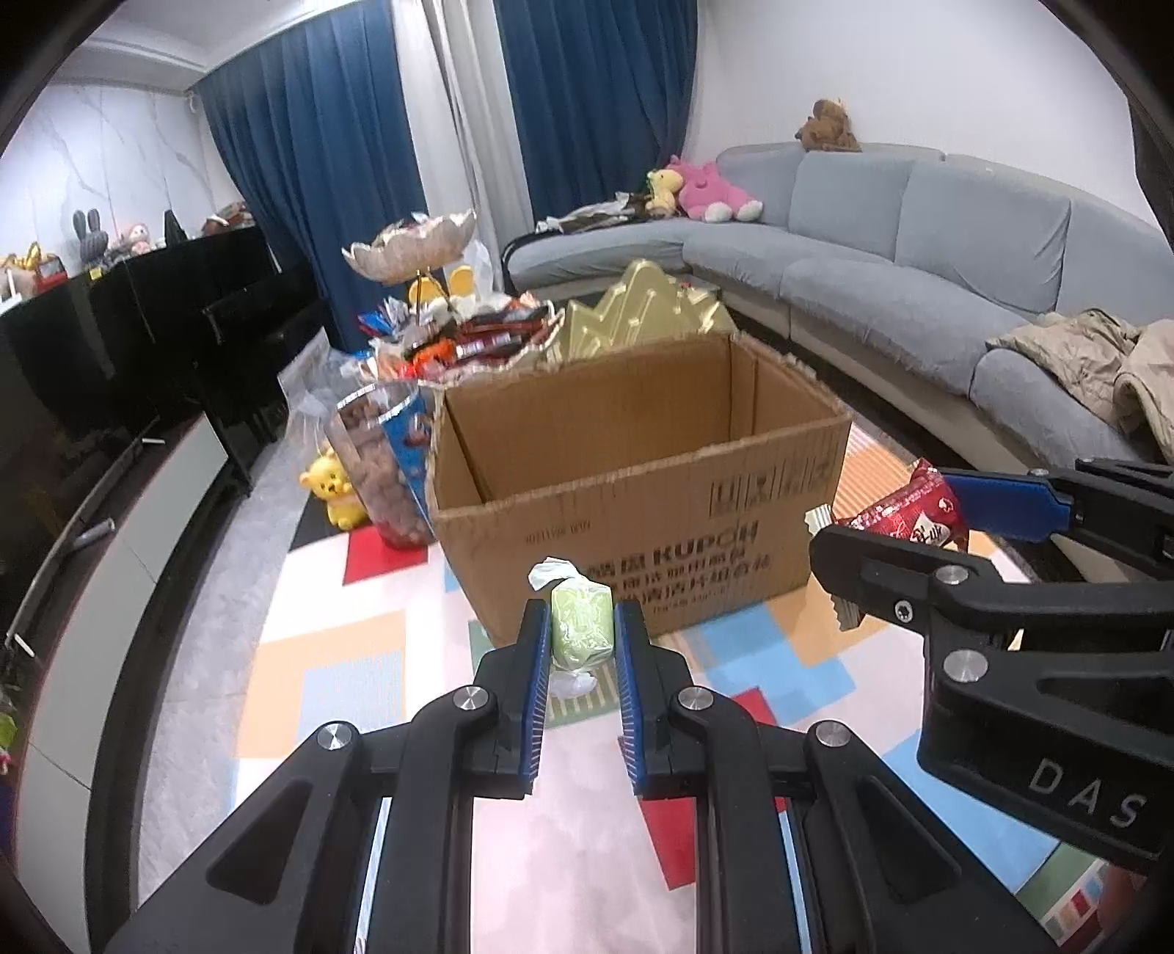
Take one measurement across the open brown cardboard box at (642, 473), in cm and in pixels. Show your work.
Physical span ≈ 20.5 cm
Opposite edges: (615, 352), (677, 630)
Span in pixels = √((677 − 615)² + (630 − 352)²) = 285 px
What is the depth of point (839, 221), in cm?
139.2
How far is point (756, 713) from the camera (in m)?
0.247
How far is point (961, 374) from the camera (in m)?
0.651
